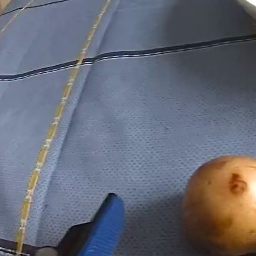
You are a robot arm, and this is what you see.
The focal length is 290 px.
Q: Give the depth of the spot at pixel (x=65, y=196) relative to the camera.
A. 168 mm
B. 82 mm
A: A.
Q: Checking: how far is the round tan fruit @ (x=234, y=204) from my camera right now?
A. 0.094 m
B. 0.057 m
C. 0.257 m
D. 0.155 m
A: A.
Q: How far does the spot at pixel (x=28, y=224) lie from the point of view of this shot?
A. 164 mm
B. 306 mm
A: A.
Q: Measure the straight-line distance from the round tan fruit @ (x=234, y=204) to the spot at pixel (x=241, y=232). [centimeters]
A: 1.1 cm
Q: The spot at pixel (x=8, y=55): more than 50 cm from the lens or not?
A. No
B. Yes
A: A.
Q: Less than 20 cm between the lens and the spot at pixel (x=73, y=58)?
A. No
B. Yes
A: A.
